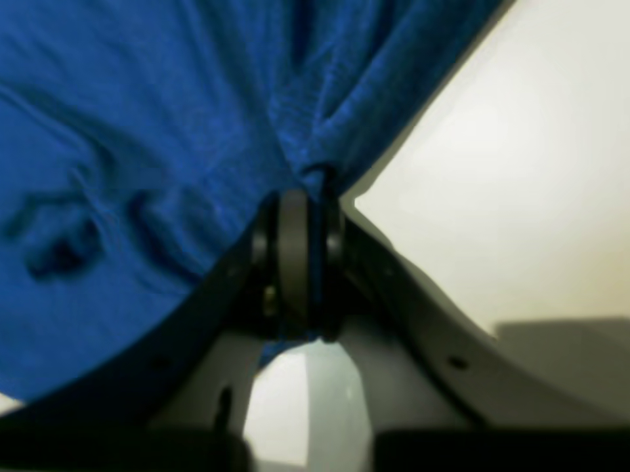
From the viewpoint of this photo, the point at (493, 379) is 5 centimeters away.
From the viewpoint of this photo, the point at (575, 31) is 10 centimeters away.
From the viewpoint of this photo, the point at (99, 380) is 5 centimeters away.
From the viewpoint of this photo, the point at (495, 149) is 11 centimeters away.
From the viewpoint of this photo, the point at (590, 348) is 10 centimeters away.
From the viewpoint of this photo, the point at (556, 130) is 10 centimeters away.
